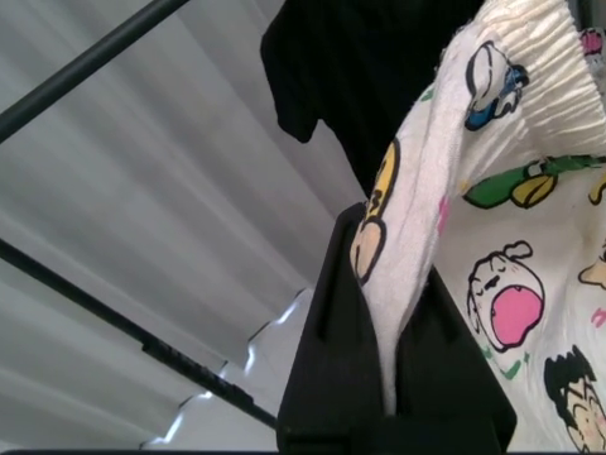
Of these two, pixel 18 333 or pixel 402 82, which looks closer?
pixel 402 82

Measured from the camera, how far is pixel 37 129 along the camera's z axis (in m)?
1.054

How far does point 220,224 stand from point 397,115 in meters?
0.791

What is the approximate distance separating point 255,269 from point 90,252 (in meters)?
0.547

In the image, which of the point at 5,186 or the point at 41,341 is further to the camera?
the point at 41,341

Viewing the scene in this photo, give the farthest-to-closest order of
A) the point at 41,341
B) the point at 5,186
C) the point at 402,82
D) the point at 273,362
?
the point at 273,362, the point at 41,341, the point at 5,186, the point at 402,82

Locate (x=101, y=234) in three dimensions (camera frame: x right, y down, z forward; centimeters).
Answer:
(-57.7, 2.1, 122.8)

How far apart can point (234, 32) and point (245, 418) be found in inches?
49.00

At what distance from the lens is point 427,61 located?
70.3 centimetres

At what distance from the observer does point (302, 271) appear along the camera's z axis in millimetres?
1642

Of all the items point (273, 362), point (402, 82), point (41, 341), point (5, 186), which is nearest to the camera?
point (402, 82)

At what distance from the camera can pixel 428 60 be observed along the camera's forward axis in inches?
27.64

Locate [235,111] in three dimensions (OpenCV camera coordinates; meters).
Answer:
(-0.200, -0.349, 1.260)

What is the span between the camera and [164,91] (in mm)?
1154

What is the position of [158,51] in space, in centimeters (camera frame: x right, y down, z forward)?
(-37.6, -46.2, 110.5)

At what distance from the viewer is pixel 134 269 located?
1.313 m

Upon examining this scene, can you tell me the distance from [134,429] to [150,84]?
4.000 feet

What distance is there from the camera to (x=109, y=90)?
1.091 m

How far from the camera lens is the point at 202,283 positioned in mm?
1460

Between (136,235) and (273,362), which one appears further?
(273,362)

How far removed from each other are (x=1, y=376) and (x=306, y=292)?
39.39 inches

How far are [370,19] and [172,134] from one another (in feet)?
2.345

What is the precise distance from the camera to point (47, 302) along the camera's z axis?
4.046 ft
